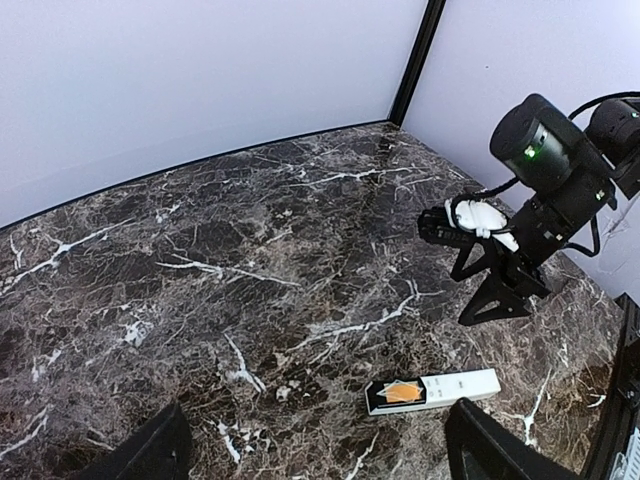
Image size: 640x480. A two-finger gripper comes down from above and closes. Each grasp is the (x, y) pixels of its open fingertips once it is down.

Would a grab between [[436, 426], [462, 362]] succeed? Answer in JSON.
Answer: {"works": true}

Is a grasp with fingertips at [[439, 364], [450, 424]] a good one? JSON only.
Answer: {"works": true}

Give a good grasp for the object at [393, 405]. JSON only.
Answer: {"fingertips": [[429, 373], [440, 417]]}

